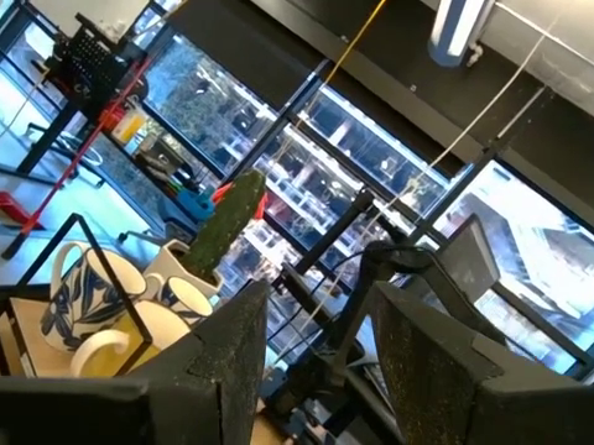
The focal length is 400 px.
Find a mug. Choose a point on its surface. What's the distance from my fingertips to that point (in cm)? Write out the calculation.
Where the fingertips would meet: at (318, 296), depth ≈ 11.0 cm
Mug: at (86, 308), depth ≈ 43.6 cm
Forward = object depth - fingertip depth = 43.6 - 11.0 = 32.6 cm
Right of the fingertips ≈ -22.4 cm
Down from the fingertips ≈ 7.1 cm
Straight-line distance = √(forward² + right² + down²) = √(32.6² + (-22.4)² + 7.1²) = 40.2 cm
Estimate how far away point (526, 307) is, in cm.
302.9
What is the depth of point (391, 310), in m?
0.088
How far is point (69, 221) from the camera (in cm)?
47.0
